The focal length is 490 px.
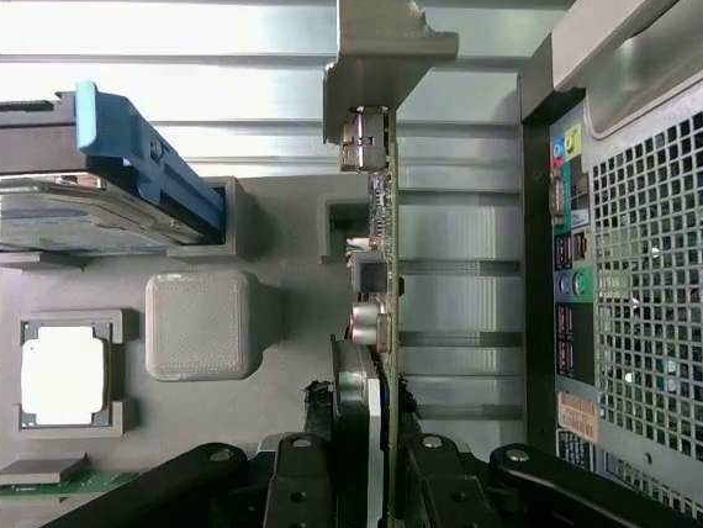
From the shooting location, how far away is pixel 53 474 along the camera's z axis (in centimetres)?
23.2

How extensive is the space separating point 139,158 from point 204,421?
174 mm

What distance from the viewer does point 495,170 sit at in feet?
0.916

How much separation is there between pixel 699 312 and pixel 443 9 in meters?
0.218

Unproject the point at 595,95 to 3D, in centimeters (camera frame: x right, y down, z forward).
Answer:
(11.1, -7.7, 22.3)

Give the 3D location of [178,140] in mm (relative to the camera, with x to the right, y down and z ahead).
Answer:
(-101, -72, 279)

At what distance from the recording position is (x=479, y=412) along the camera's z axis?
26.9cm

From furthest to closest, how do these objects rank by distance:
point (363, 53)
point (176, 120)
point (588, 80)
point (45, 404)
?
point (176, 120) → point (45, 404) → point (588, 80) → point (363, 53)

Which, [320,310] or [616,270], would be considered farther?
[320,310]

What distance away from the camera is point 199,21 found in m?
0.284

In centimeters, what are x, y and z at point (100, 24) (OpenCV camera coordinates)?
(-15.1, -14.4, 28.3)

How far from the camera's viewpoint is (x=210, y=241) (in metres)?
0.217

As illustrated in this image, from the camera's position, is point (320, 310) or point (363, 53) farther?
point (320, 310)

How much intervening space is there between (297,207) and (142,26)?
0.147m

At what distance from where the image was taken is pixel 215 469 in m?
0.095

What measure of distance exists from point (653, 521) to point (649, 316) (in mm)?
122

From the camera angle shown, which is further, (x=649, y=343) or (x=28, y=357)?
(x=28, y=357)

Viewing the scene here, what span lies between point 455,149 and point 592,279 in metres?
0.105

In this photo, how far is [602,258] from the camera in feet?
0.698

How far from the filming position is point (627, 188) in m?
0.196

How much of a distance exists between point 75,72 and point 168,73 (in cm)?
5.6

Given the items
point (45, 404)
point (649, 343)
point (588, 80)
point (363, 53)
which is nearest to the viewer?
point (363, 53)

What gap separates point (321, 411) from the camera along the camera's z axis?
13.1cm
